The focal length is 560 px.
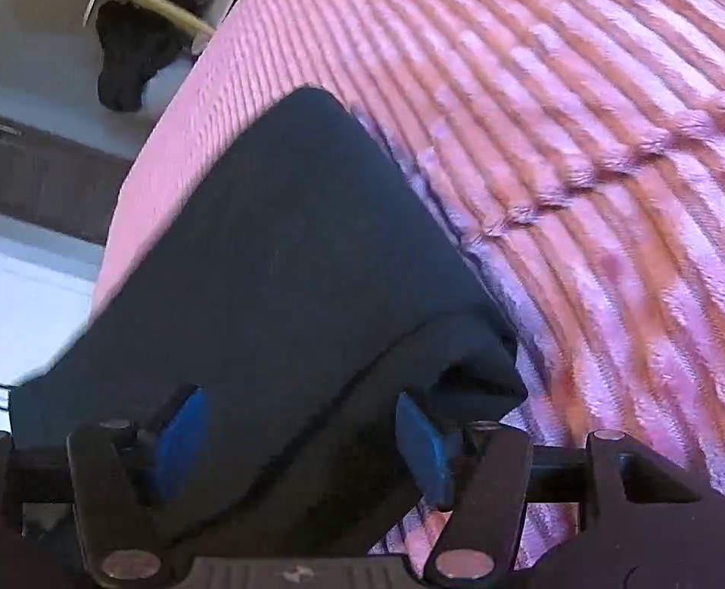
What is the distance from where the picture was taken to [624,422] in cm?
14.0

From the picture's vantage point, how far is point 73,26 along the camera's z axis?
205.8cm

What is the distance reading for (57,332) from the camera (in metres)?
1.679

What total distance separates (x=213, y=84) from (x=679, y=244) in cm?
54.5

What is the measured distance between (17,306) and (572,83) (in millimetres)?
1882

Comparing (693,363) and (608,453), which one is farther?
(693,363)

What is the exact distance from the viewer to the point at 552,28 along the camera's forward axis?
187 millimetres

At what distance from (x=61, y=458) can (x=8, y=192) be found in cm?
356.1

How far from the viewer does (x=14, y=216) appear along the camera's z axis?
10.039 ft

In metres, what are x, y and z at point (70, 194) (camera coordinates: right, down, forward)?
(-1.740, -0.594, 3.052)

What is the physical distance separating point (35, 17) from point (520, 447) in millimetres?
2669

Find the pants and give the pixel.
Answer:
[278,238]

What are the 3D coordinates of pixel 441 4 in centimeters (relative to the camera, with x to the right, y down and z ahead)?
(4.1, -13.8, 24.8)

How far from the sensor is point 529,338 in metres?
0.175

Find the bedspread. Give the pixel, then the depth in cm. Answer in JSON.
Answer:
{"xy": [633, 57], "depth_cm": 15.8}

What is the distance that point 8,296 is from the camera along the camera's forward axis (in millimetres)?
1611

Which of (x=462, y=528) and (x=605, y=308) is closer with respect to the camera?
(x=462, y=528)

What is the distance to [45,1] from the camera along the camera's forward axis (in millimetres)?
1902

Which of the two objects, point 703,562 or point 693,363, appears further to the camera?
point 693,363
